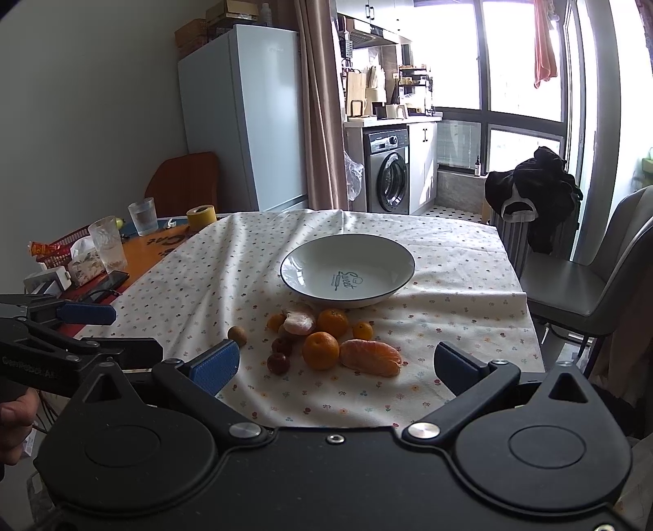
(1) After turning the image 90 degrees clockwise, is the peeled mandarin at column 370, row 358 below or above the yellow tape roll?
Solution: Below.
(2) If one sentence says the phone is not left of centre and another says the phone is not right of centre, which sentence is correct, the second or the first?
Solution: The second.
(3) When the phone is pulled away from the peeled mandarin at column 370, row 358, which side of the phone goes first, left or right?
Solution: Left.
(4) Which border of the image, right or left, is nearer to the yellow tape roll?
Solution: Left.
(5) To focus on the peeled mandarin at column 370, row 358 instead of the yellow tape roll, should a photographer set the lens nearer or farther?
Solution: Nearer.
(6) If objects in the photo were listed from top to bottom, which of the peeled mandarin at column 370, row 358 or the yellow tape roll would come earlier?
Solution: The yellow tape roll.
